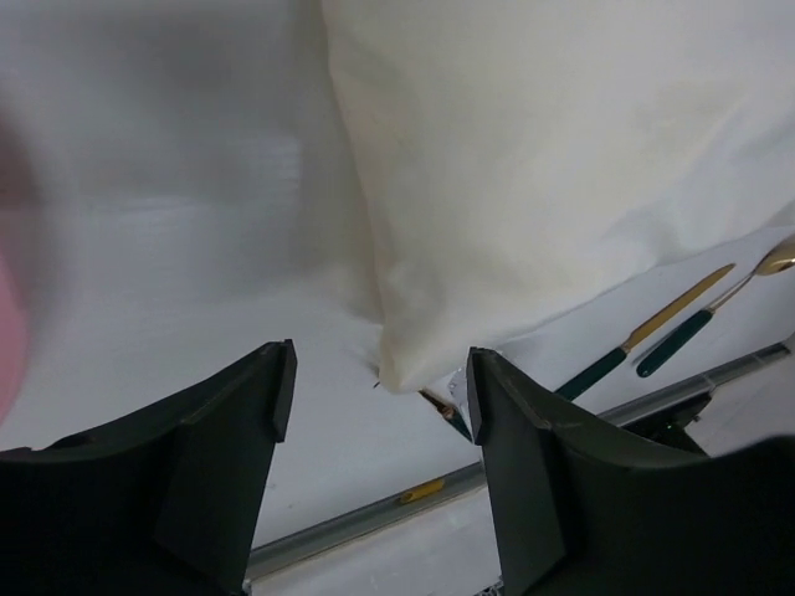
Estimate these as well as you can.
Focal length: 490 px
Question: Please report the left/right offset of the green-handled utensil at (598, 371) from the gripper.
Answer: right: 17.2 cm

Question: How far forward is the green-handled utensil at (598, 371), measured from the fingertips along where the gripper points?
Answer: approximately 13.2 cm

